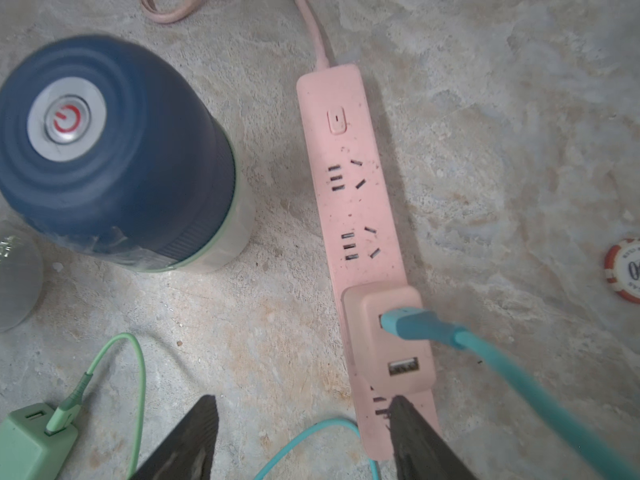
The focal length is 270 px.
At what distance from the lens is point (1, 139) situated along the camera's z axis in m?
0.094

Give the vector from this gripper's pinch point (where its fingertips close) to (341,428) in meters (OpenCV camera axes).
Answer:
(0.020, 0.063, 0.084)

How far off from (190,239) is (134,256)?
0.023 meters

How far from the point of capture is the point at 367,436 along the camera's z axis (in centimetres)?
15.1

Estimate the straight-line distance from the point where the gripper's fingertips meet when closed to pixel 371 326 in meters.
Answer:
0.043

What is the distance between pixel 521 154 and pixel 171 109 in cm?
23.0

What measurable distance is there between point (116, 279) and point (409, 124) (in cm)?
25.3

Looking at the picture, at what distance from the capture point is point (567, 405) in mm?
178

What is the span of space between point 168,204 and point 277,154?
0.408 feet

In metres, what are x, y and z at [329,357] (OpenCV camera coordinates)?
(0.006, 0.077, 0.185)

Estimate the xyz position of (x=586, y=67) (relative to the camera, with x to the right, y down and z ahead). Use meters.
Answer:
(0.195, -0.118, 0.222)

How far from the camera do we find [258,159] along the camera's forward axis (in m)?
0.213

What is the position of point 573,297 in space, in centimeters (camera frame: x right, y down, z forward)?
(16.7, 3.6, 19.0)

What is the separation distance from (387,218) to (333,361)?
0.318 feet

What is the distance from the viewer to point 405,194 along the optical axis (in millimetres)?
205

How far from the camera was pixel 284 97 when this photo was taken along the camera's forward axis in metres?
0.223

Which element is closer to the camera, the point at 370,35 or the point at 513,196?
the point at 513,196

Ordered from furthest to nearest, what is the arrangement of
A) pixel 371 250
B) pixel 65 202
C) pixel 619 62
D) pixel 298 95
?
pixel 619 62
pixel 298 95
pixel 371 250
pixel 65 202

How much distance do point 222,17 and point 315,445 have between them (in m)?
0.327

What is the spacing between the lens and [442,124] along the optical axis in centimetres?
21.6

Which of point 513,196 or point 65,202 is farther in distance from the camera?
point 513,196

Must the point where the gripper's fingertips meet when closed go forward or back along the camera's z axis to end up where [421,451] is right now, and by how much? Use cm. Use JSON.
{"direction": "back", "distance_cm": 2.3}

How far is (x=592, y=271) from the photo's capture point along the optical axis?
0.193 m

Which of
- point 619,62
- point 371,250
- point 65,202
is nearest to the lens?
point 65,202

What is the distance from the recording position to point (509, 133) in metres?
0.213

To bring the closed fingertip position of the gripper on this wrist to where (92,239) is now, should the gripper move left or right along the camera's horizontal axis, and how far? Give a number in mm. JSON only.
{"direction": "left", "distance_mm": 79}
